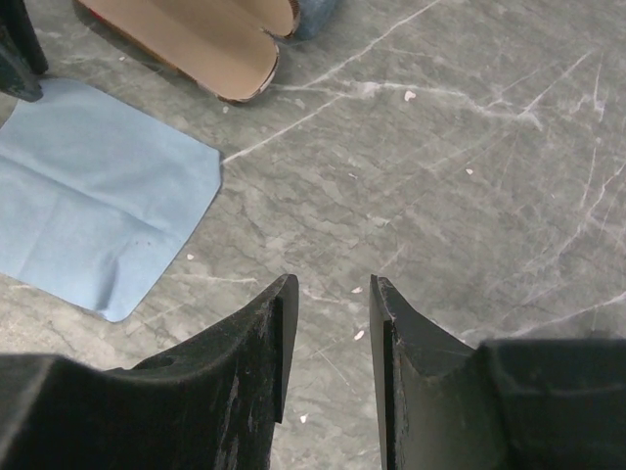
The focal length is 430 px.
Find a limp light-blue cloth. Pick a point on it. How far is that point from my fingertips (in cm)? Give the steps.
Where the fingertips would meet: at (333, 286), depth ≈ 14.9 cm
Limp light-blue cloth: at (81, 201), depth ≈ 28.0 cm
Forward = object depth - fingertip depth = 28.0 - 14.9 = 13.1 cm
Right of the fingertips ≈ -17.3 cm
Down from the fingertips ≈ -4.0 cm
Distance = sqrt(forward^2 + right^2 + down^2) = sqrt(13.1^2 + (-17.3)^2 + (-4.0)^2) = 22.1 cm
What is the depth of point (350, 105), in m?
0.33
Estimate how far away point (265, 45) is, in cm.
29.9
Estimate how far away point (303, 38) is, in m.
0.32
